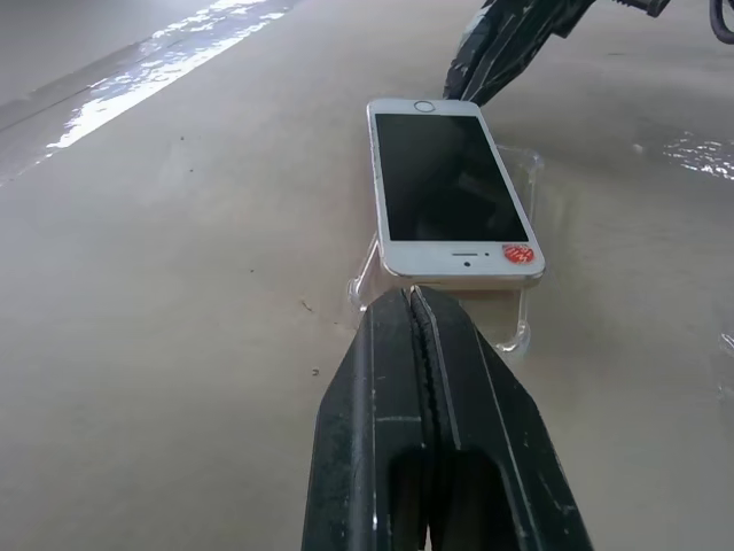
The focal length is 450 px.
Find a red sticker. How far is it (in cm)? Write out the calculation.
Location: (516, 253)
Edges: (504, 254), (533, 254)
Size in pixels = 533 - 504 = 29 px
True size: about 1.0 cm
Distance = focal length * true size / size in pixels = 450 * 1.0 / 29 = 15.5 cm
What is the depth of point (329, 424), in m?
0.064
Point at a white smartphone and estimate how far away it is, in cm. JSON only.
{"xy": [467, 226], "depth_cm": 16.2}
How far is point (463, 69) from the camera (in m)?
0.224
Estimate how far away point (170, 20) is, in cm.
31.0
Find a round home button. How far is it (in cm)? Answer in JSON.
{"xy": [424, 106], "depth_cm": 21.1}
